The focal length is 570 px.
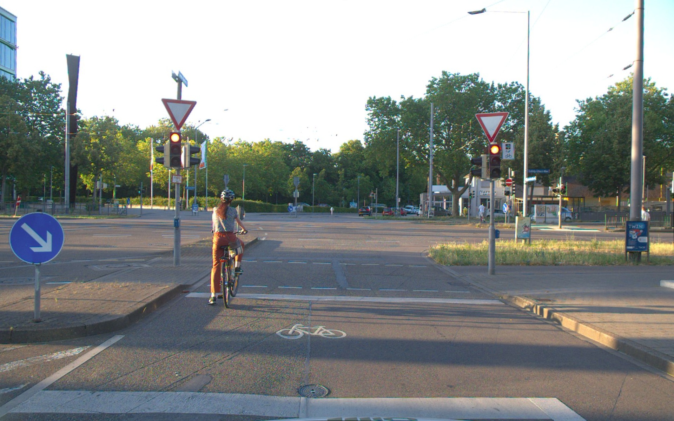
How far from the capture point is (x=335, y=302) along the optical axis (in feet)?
31.2

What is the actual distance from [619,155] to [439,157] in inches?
744

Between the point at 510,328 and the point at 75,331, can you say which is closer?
the point at 75,331

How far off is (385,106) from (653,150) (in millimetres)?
32400

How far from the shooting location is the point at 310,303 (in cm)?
938

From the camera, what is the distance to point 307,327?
7634mm

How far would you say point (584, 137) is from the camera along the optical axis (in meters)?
68.4

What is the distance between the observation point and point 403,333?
724 cm

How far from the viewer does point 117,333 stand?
22.6 feet

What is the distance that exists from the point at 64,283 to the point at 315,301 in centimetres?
509

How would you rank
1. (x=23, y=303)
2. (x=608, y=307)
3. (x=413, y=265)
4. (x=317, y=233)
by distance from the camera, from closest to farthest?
(x=23, y=303) → (x=608, y=307) → (x=413, y=265) → (x=317, y=233)

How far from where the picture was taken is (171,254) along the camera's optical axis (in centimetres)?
1648

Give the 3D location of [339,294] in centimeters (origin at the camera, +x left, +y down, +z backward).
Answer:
(5, 155, -1058)

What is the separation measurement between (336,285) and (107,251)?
9.77 m

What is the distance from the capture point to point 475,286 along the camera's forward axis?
12.3 m

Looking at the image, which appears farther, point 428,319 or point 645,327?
point 428,319

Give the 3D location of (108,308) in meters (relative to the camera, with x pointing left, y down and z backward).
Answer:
(3.16, 1.30, -7.67)

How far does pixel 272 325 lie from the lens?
7680mm

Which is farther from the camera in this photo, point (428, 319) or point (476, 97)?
point (476, 97)

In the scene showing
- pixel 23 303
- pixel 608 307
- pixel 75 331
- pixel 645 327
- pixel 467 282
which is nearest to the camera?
pixel 75 331

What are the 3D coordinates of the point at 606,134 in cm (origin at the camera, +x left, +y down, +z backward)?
(-2881, -758, -6185)

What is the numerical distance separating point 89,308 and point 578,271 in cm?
1181

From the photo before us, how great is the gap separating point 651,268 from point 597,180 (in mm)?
49427
